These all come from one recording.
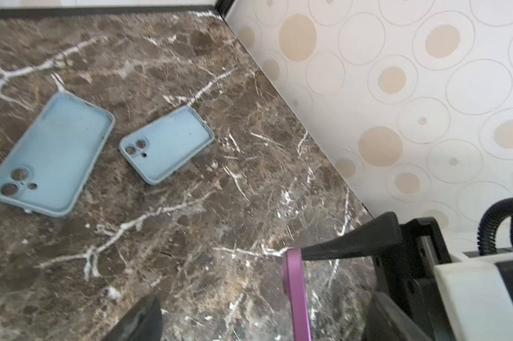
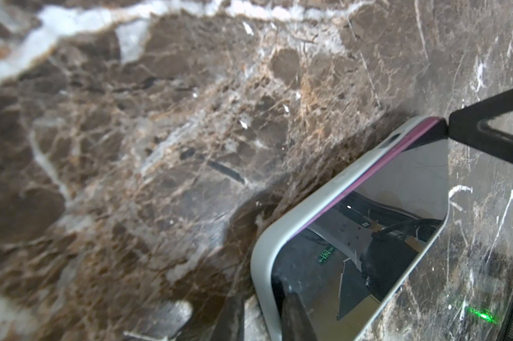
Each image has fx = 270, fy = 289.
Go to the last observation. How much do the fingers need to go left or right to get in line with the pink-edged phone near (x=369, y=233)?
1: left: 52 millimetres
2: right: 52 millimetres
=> 2
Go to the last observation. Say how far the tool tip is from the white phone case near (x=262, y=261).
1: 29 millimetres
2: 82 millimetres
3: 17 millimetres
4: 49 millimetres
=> 3
